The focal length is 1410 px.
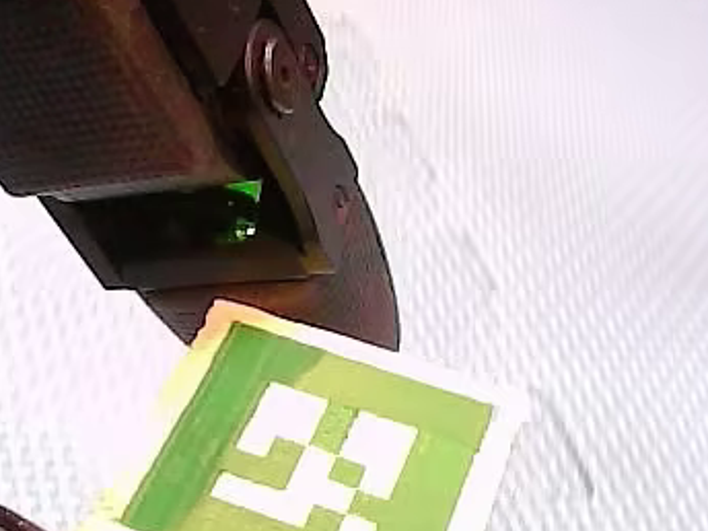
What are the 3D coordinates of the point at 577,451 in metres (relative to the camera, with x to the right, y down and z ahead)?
(0.049, 0.040, 0.300)

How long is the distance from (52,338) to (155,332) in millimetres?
23

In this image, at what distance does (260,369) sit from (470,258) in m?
0.224

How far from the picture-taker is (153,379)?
28.6 centimetres

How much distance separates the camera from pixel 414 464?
123mm

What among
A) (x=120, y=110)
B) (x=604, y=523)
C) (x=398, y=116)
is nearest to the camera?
(x=120, y=110)

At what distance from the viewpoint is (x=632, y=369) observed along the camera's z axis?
0.329 meters

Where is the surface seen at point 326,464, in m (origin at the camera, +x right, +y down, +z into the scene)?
(-0.002, 0.017, 0.121)

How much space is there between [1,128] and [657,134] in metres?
0.339

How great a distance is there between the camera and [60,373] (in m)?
0.280

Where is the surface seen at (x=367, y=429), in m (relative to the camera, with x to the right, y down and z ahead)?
(0.001, 0.015, 0.125)

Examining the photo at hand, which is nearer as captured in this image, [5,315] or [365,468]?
[365,468]

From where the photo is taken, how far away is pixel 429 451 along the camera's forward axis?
124 millimetres

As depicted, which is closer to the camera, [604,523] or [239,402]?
[239,402]

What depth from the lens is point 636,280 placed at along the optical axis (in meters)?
0.361

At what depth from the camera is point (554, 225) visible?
0.373m

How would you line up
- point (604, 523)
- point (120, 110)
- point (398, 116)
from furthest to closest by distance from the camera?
1. point (398, 116)
2. point (604, 523)
3. point (120, 110)

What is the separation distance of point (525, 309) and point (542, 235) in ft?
0.117

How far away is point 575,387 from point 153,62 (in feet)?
0.718

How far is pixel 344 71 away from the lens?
0.416 meters

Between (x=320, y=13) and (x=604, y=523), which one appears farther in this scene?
(x=320, y=13)

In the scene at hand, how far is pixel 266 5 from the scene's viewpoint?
0.416ft

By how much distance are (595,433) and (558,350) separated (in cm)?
2.7
